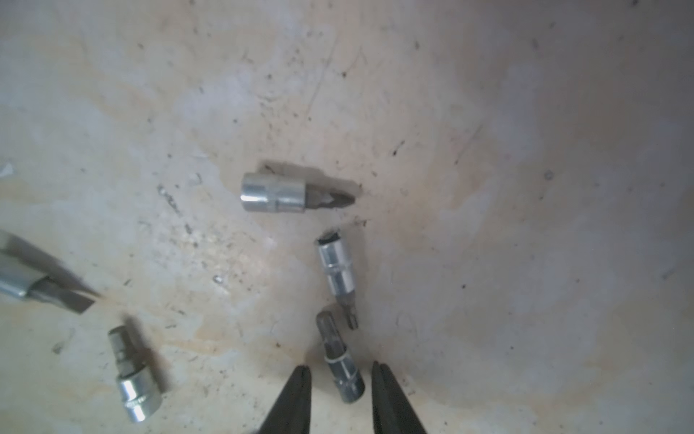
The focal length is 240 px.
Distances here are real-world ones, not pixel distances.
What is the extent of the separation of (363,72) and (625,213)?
0.309ft

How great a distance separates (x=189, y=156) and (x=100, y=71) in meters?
0.030

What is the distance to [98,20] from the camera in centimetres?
6.5

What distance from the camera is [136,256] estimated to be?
0.083 m

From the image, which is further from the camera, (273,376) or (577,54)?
(273,376)

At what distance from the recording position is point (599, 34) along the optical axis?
66 millimetres

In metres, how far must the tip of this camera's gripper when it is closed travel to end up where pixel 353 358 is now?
0.006

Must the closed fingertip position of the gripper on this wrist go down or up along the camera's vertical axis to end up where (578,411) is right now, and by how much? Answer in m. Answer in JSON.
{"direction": "down", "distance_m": 0.021}

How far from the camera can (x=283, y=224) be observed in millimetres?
80

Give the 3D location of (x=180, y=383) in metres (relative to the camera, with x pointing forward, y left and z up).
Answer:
(0.097, 0.065, -0.058)

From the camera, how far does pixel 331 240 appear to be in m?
0.077

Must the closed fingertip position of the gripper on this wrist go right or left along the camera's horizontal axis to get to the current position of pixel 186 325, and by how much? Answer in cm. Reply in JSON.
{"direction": "left", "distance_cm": 5.9}

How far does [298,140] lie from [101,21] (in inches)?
2.30

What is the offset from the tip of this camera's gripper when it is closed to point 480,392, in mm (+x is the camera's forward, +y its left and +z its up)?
(3, -55, -11)

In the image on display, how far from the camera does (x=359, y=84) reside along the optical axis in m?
0.069

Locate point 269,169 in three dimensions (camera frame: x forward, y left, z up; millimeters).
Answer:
(76, 23, 17)

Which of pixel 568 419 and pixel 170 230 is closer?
pixel 170 230

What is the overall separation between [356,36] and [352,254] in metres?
0.059

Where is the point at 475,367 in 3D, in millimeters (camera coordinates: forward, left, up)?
(95, -52, -51)

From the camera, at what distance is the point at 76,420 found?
0.103m

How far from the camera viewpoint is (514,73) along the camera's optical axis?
0.069m

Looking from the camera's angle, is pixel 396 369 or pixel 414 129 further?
pixel 396 369

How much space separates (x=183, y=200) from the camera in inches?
3.08

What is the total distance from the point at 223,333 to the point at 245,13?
96 millimetres
